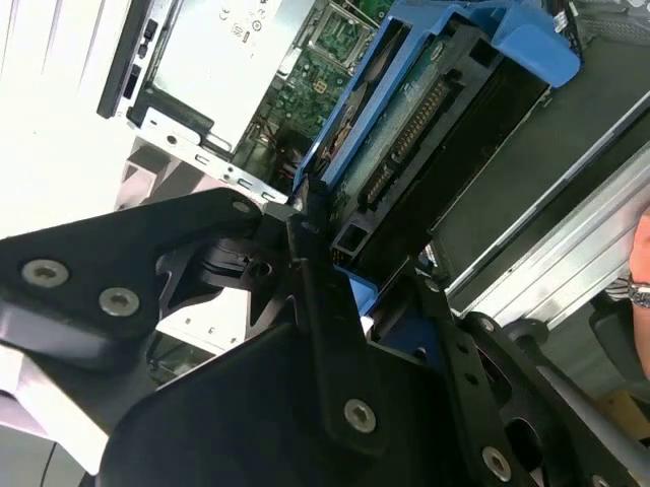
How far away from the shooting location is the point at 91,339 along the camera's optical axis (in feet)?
0.21

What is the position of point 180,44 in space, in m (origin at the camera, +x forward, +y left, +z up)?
(0.285, 0.102, 0.140)

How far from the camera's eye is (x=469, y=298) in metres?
0.38

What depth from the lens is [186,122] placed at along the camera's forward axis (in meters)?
0.31

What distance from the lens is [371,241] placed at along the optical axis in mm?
131

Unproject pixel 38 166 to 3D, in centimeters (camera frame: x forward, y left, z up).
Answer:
(51.1, 36.7, 9.5)

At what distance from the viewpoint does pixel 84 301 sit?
0.07 metres

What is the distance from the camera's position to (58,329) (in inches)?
2.47

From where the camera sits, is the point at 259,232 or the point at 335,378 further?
the point at 259,232

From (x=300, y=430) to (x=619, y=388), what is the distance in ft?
8.57

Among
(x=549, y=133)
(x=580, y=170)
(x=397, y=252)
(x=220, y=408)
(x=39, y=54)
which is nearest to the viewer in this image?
(x=220, y=408)

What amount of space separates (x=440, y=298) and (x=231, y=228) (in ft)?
0.22

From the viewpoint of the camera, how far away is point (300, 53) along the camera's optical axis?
1.361ft

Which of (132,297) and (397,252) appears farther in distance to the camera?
(397,252)

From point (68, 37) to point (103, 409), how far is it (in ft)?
1.65

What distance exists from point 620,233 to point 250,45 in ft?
1.76

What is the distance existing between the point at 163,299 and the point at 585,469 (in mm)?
99

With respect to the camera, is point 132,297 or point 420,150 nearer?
point 132,297

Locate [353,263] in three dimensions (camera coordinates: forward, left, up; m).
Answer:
(0.134, -0.010, -0.008)

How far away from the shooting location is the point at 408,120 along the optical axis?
11.6cm

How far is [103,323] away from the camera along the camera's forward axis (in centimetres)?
6.5

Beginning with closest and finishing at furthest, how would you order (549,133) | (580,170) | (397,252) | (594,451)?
(594,451), (397,252), (580,170), (549,133)

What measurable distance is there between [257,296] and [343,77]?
368 millimetres
